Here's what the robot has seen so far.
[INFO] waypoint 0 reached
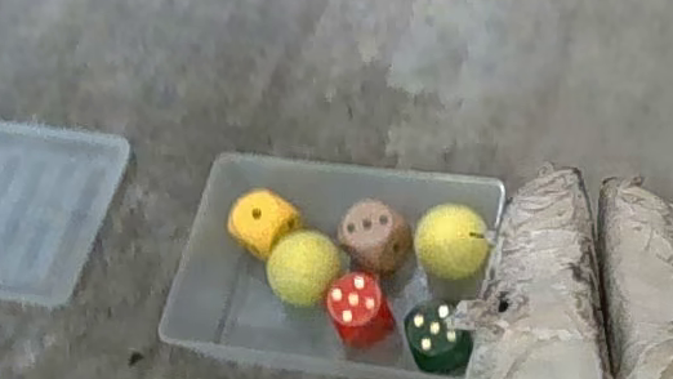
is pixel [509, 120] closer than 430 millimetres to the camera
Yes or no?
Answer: no
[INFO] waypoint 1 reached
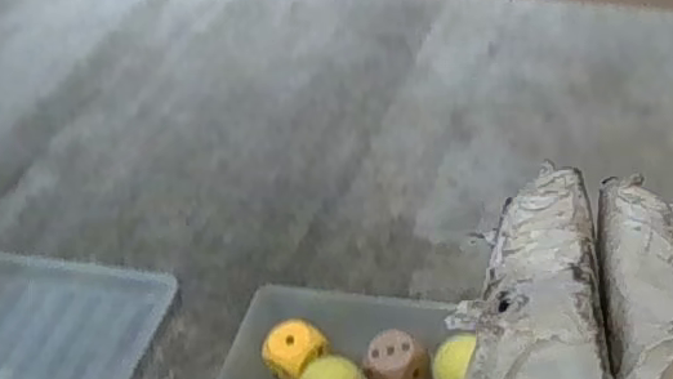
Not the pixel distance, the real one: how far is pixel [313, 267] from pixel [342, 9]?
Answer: ~492 millimetres
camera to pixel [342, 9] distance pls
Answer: ~1301 millimetres
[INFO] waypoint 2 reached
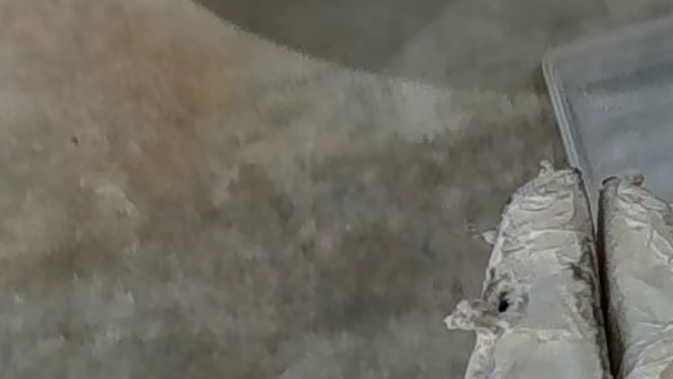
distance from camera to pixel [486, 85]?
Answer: ~673 millimetres
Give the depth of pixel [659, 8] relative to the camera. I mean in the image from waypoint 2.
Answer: ~646 millimetres
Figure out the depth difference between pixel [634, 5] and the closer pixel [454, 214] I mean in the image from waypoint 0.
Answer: ~119 millimetres
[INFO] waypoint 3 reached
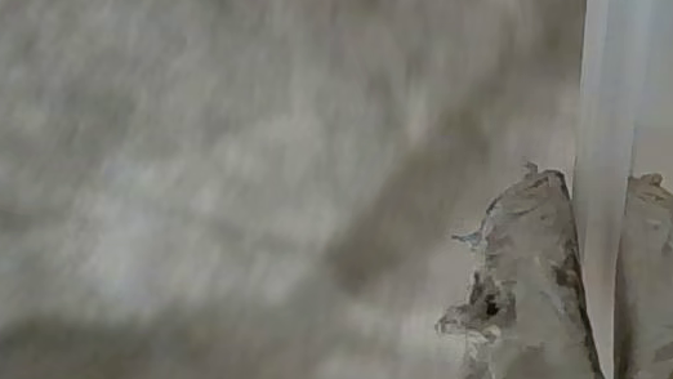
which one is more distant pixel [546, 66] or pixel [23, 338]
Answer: pixel [23, 338]
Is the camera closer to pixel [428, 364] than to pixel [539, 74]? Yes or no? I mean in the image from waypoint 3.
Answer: no
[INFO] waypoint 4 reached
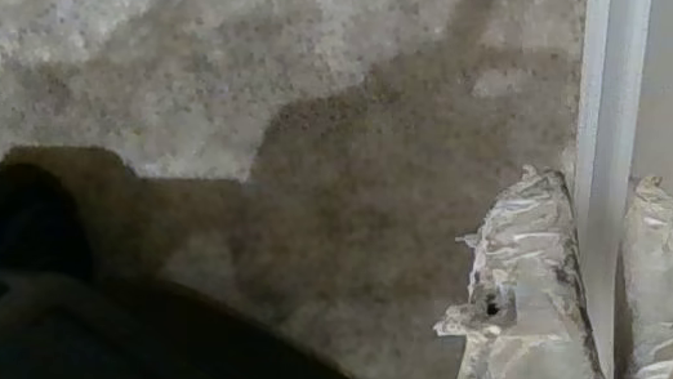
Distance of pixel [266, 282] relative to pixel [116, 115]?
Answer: ~143 millimetres
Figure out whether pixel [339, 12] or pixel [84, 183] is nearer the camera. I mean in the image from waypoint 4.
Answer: pixel [339, 12]
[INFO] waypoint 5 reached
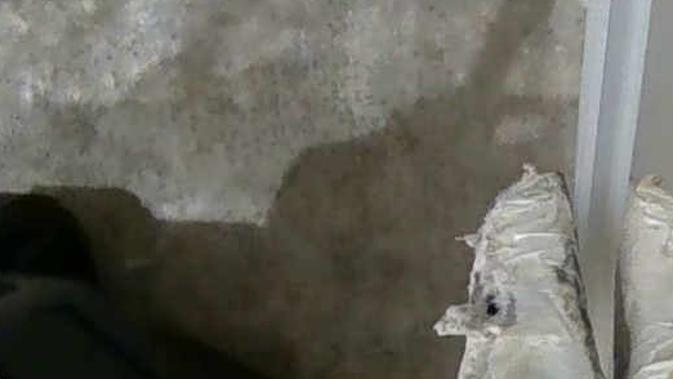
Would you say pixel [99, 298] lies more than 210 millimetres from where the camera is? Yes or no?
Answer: yes
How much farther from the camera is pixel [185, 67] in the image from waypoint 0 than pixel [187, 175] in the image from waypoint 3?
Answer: 642 millimetres
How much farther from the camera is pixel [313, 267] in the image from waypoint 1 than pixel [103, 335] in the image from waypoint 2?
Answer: 248 millimetres
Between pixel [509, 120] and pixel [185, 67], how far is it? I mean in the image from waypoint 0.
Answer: ~363 millimetres
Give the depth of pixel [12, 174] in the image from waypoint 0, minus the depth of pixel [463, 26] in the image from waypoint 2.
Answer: 258 millimetres
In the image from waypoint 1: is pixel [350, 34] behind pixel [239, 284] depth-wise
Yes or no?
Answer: yes
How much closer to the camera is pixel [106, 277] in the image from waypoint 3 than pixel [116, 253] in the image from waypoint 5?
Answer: 243 millimetres
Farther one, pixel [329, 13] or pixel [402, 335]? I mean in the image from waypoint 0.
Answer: pixel [329, 13]
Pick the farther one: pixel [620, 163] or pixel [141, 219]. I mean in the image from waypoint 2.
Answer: pixel [141, 219]
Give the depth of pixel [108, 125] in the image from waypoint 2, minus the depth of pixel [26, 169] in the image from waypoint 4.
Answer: 208 millimetres
